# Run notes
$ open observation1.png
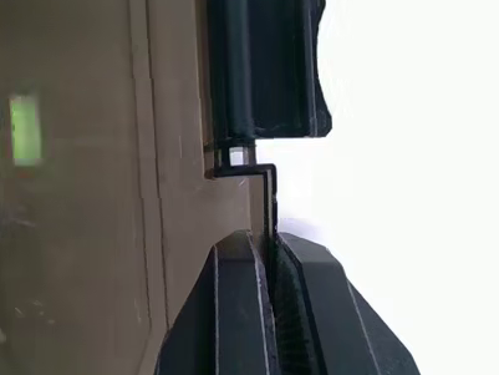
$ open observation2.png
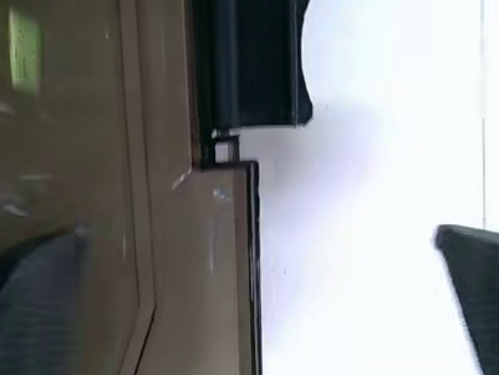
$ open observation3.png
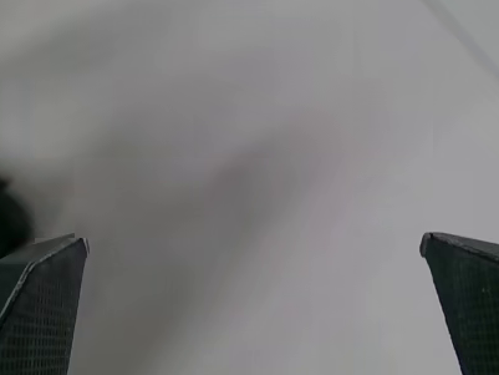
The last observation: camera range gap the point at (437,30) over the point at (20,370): 254 mm
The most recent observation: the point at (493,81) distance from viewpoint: 320 mm
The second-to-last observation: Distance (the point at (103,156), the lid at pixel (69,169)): 9 mm
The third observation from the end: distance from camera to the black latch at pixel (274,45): 98 mm
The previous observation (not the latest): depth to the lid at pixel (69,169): 105 mm
